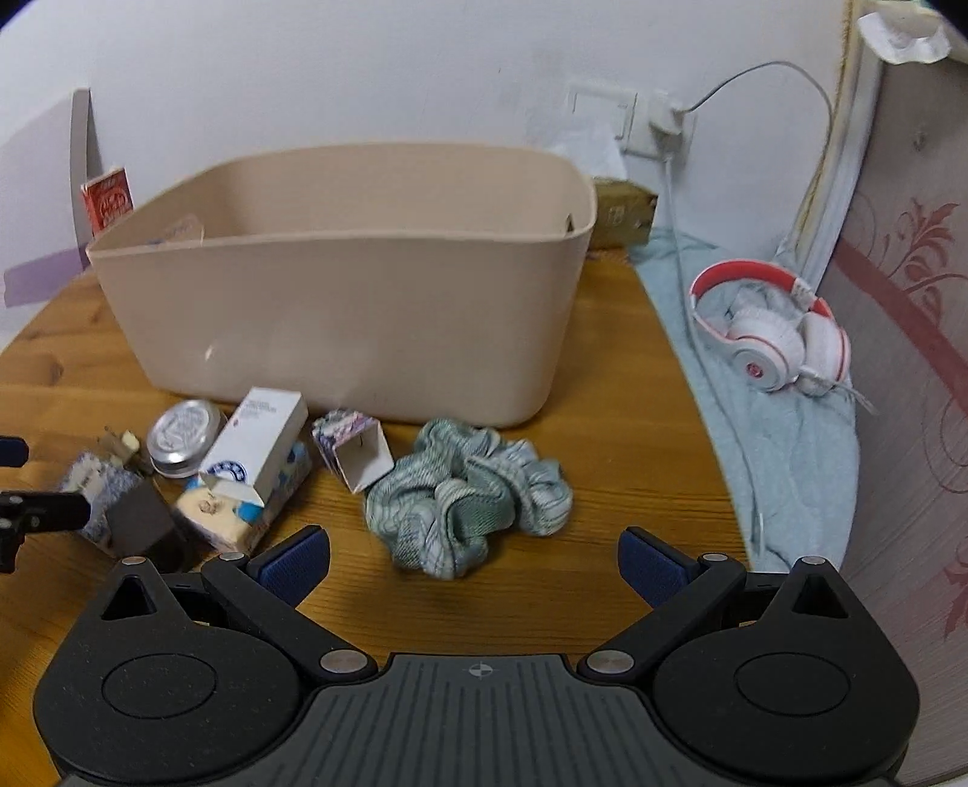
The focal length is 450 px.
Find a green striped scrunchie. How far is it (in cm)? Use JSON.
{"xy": [467, 499], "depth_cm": 16.7}
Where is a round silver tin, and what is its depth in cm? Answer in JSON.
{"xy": [181, 439], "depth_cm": 21.1}
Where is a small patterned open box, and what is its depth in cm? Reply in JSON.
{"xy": [356, 451], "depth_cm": 20.3}
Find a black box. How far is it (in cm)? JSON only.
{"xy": [143, 523], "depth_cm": 16.1}
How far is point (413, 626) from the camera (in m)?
0.175
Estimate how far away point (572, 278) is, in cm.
18.3
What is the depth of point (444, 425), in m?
0.222
